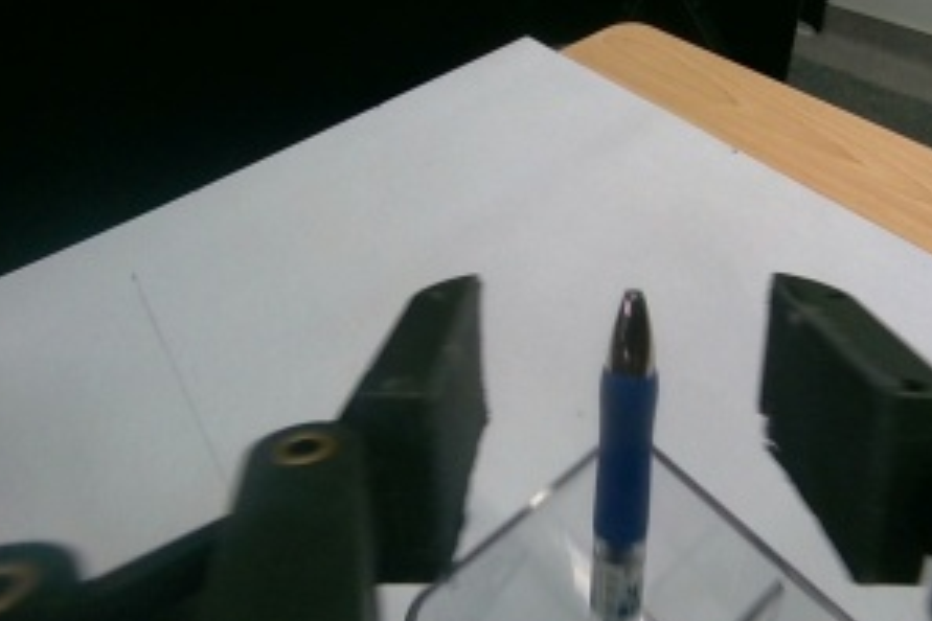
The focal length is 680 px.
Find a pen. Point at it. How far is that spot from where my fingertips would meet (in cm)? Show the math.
Where the fingertips would meet: pixel (616, 343), depth ~ 11.2 cm
Pen: pixel (626, 374), depth ~ 13.4 cm
Ahead = object depth - fingertip depth = 13.4 - 11.2 = 2.2 cm
Right of the fingertips ~ 0.4 cm
Down from the fingertips ~ 0.8 cm
Straight-line distance = sqrt(ahead**2 + right**2 + down**2) = sqrt(2.2**2 + 0.4**2 + 0.8**2) = 2.4 cm
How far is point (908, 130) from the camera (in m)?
1.417
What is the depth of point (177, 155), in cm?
68.0
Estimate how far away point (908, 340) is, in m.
0.279
